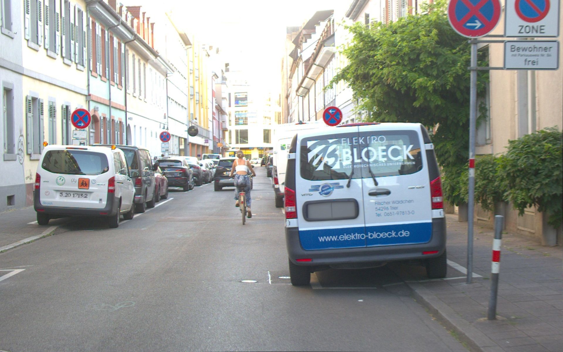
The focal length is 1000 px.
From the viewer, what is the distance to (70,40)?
118ft

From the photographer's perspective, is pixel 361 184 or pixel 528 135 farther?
pixel 528 135

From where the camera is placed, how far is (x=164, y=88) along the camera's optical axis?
2704 inches

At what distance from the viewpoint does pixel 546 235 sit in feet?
52.2

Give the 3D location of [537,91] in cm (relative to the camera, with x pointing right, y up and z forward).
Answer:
(438, 137, 1709)

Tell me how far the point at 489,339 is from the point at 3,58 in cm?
2105

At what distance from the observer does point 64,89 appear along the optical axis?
34959mm

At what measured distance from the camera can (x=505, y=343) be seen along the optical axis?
26.2 ft

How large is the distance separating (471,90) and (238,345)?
12587mm

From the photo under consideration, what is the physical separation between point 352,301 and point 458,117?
10320 millimetres

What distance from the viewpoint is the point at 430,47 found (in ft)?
63.4

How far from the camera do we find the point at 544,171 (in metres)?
14.4

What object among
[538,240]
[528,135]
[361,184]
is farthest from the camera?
[528,135]

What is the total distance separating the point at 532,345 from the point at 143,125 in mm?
50546

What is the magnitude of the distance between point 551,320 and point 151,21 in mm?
60450

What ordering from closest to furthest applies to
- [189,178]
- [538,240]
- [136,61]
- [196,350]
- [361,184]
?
1. [196,350]
2. [361,184]
3. [538,240]
4. [189,178]
5. [136,61]

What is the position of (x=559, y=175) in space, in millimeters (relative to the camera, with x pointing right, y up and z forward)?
(3959, -42, 14234)

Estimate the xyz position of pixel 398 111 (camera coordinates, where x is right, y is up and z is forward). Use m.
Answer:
(2.51, 1.28, 21.15)

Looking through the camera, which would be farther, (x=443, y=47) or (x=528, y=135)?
(x=443, y=47)

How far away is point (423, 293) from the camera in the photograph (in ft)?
36.1

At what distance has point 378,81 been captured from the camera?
2073 cm

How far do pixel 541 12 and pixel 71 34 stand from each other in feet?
90.1
